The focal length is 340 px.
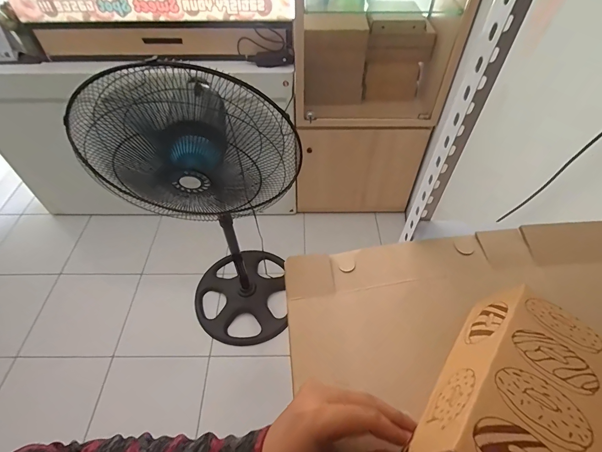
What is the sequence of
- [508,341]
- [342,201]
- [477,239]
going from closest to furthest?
[508,341] → [477,239] → [342,201]

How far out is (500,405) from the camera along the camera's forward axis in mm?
211

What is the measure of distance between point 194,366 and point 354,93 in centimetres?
134.8

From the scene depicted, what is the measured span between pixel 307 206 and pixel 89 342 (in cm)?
120.6

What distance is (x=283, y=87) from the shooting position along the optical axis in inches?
52.82

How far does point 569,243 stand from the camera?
0.414 m

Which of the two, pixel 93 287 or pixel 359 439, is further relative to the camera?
pixel 93 287

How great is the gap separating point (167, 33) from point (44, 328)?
1356 mm

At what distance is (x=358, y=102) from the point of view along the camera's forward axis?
5.070 ft

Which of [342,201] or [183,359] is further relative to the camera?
[342,201]

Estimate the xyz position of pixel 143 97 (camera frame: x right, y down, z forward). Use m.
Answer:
(-0.292, -0.238, 0.630)

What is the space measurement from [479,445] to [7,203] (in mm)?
2463

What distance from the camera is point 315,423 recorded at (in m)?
0.231

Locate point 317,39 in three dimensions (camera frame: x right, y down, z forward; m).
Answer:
(0.063, -0.704, 1.283)

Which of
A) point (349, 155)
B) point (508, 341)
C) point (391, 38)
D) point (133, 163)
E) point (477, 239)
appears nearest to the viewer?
point (508, 341)

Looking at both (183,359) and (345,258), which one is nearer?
(345,258)

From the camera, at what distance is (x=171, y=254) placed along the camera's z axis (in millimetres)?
1710

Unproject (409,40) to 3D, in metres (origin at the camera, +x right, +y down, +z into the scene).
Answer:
(0.440, -0.749, 1.372)

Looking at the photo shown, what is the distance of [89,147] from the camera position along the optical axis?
0.703 m

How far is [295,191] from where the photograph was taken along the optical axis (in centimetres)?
178.9

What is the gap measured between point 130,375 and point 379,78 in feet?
5.307

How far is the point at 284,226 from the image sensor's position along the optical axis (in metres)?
1.936

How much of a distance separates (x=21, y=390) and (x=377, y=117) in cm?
184.3
